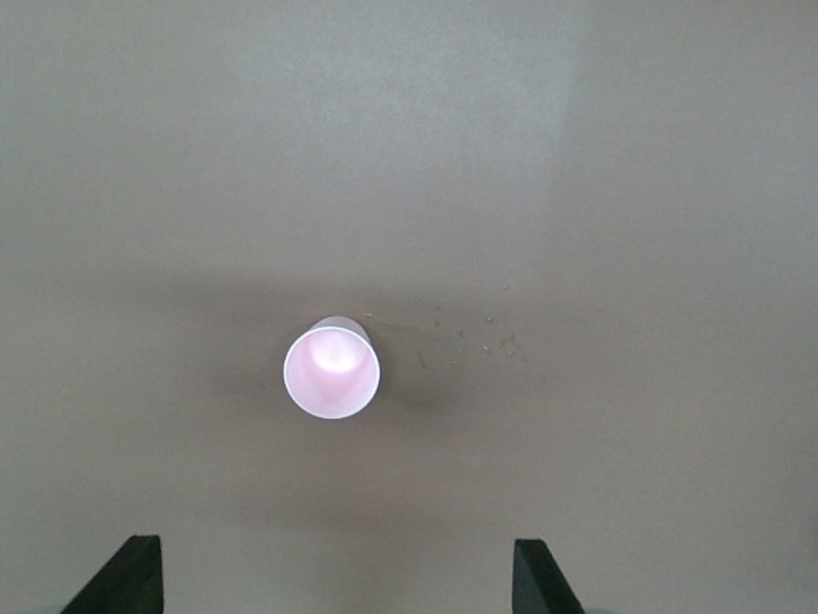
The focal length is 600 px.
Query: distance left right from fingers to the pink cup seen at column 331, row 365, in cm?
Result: 3.4 cm to the left
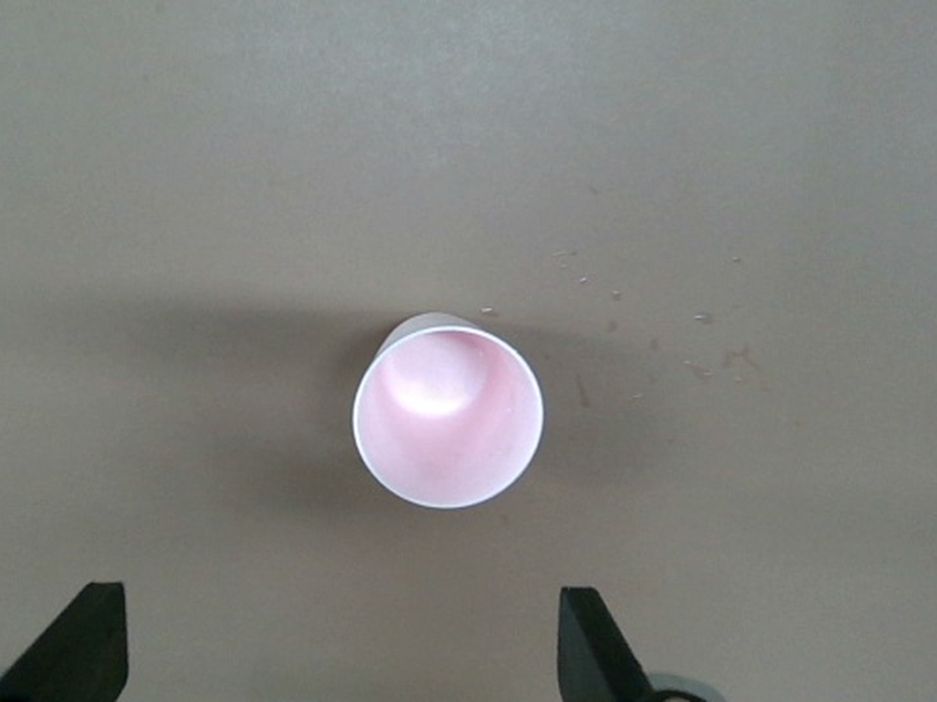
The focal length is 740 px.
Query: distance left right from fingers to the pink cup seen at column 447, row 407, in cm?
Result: 3.8 cm to the right
